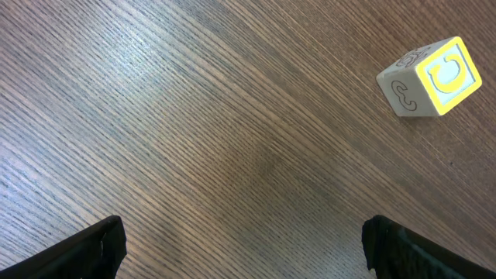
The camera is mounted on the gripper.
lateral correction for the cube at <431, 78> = right
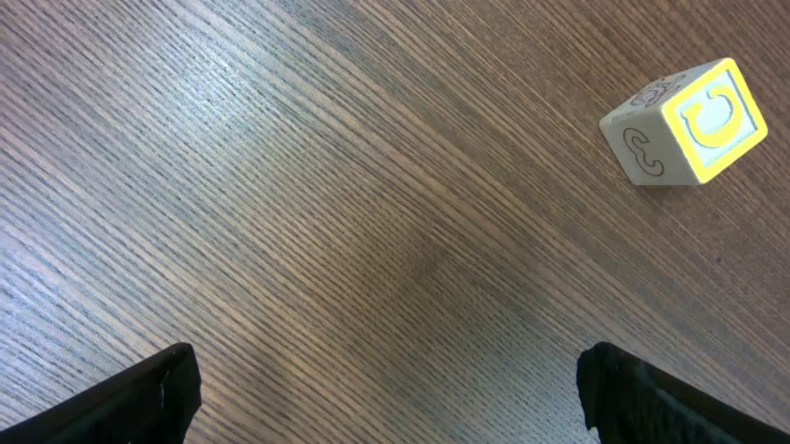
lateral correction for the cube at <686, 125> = right
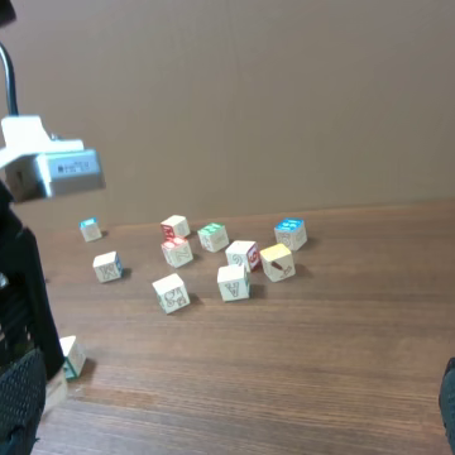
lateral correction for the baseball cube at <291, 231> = right
